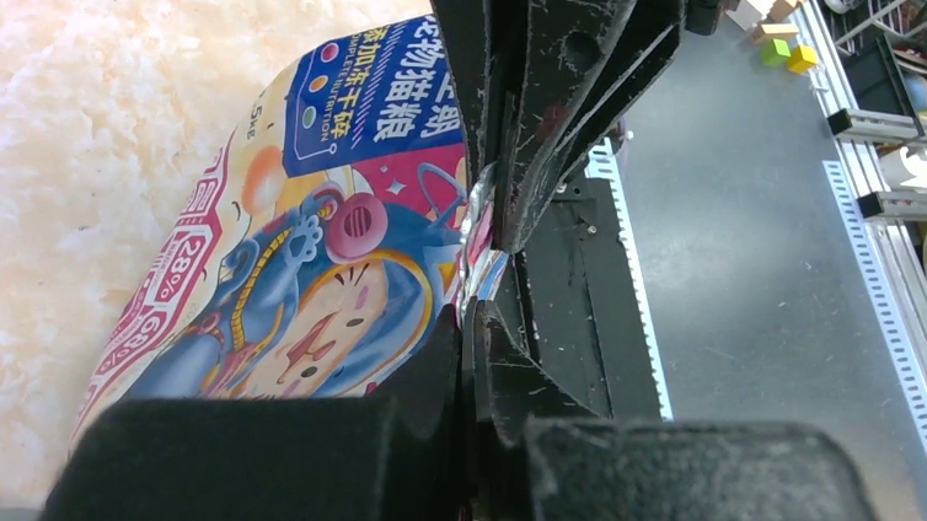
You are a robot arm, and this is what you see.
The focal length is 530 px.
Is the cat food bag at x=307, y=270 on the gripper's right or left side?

Left

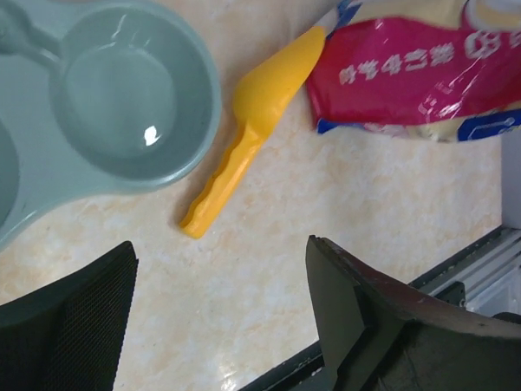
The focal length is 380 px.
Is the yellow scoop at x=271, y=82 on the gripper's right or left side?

Right

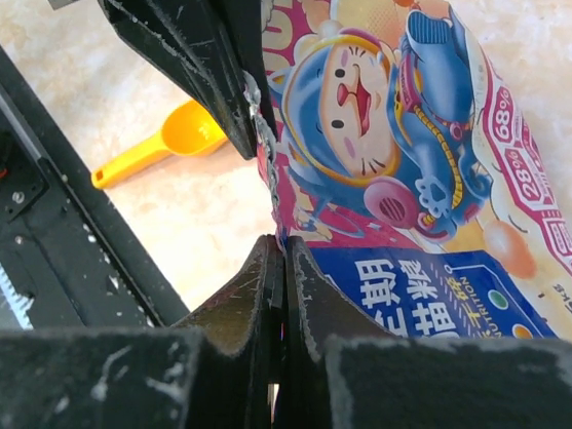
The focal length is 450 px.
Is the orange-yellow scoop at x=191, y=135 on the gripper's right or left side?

Left

